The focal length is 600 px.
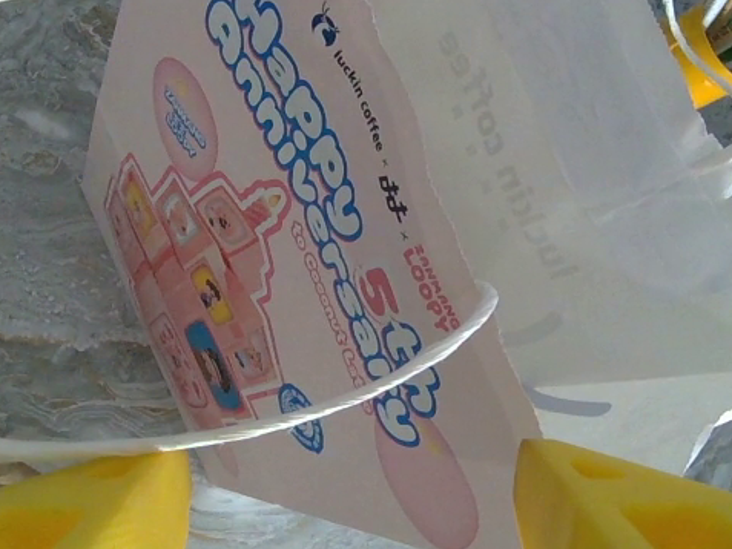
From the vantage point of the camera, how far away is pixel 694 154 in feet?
0.605

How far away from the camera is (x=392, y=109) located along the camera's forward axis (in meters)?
0.129

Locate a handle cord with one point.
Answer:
(352, 394)

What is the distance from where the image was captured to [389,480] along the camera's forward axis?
7.38 inches

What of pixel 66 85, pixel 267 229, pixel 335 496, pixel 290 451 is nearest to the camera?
pixel 267 229

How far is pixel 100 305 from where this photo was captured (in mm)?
366

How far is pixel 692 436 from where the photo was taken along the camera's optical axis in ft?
0.611

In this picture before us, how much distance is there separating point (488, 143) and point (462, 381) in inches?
5.12

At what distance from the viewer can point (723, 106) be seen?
74.1 centimetres

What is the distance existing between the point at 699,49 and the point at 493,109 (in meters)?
0.424

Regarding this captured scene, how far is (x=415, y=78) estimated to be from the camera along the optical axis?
0.261 meters

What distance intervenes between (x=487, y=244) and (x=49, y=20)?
13.01 inches

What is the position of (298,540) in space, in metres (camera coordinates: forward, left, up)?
(0.394, 0.044, -0.172)

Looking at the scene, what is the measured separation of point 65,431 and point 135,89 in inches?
8.37

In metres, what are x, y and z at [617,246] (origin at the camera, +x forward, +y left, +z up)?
(0.213, -0.088, 0.010)

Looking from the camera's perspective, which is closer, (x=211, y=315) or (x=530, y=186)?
(x=530, y=186)

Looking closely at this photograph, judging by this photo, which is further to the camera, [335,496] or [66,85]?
[66,85]

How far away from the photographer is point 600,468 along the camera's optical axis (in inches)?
3.20
